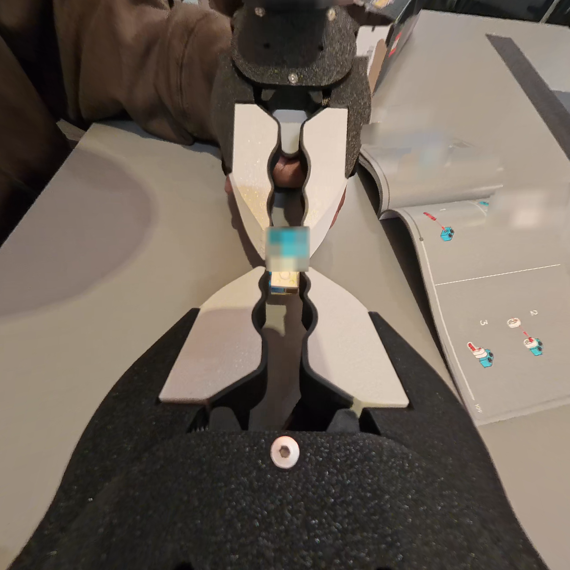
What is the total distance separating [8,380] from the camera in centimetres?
15.4

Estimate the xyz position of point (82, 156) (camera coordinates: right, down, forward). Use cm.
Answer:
(-20.9, -13.2, 24.7)

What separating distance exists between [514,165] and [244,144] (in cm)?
33.0

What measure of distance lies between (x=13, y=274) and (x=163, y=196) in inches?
5.07

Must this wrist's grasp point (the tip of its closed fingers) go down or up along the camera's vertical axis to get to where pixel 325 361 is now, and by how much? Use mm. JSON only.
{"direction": "down", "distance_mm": 32}

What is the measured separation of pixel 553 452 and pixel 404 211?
0.190m

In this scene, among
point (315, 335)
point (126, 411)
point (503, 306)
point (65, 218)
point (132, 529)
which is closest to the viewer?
point (132, 529)

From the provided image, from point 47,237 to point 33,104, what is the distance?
13.5 centimetres

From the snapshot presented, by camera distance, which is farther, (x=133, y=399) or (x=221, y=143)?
(x=221, y=143)

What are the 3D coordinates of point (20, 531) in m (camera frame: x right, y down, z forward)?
(-0.136, 0.127, 0.123)

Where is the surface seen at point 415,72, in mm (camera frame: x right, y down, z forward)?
(200, -325, 366)

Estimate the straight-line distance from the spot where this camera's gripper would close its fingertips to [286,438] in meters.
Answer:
0.101

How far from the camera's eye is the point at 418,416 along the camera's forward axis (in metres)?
0.061

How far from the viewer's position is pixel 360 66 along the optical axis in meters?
0.142

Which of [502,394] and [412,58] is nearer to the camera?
[502,394]

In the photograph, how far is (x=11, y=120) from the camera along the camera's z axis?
0.205 metres

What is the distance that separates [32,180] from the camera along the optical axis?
228 mm

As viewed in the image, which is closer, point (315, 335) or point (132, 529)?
point (132, 529)

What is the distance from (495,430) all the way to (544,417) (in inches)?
1.52

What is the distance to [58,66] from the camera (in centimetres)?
24.6

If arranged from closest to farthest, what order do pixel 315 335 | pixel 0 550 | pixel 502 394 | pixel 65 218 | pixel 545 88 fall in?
pixel 315 335
pixel 0 550
pixel 502 394
pixel 65 218
pixel 545 88

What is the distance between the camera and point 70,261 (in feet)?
0.635

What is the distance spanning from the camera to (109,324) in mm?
173

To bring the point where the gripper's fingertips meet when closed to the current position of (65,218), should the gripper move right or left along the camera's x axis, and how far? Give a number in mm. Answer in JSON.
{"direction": "left", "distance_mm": 194}

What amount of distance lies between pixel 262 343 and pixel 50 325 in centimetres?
18.4

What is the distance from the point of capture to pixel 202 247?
207 millimetres

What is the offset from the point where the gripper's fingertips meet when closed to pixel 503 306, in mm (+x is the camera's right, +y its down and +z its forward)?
(171, 25, 42)
